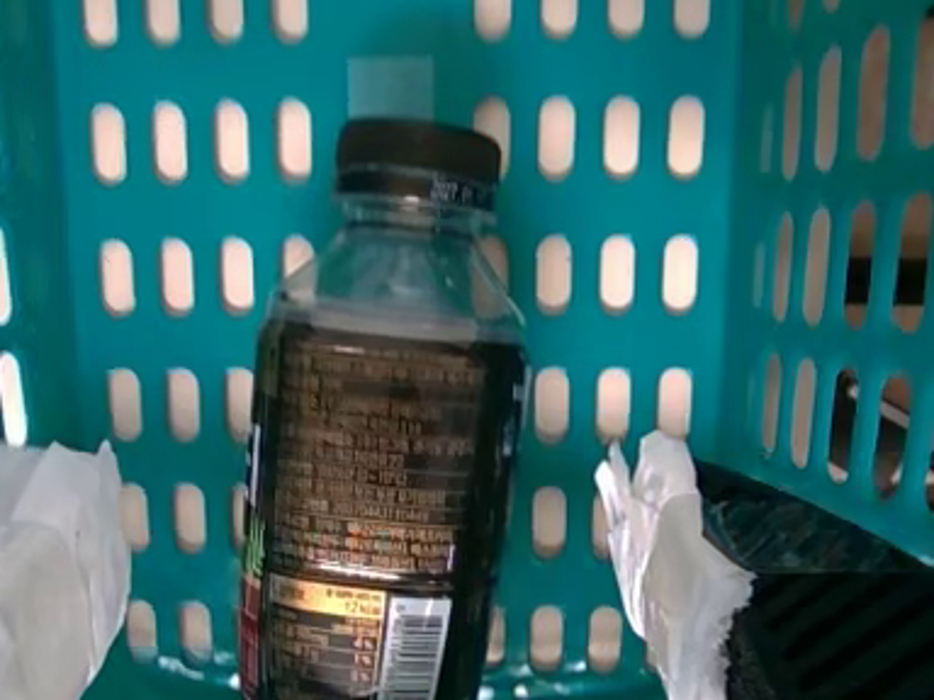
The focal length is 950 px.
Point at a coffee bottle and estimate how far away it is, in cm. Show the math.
Location: (378, 518)
Endpoints: (250, 450), (511, 474)
Apparent span = sqrt((511 - 250)^2 + (474 - 450)^2) = 262 px
Actual span ≈ 6.2 cm
Depth = focal length * actual span / apparent span = 950 * 6.2 / 262 = 22.5 cm
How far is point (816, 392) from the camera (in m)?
0.222
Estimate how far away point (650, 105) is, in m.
0.264
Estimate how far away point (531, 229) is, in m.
0.272
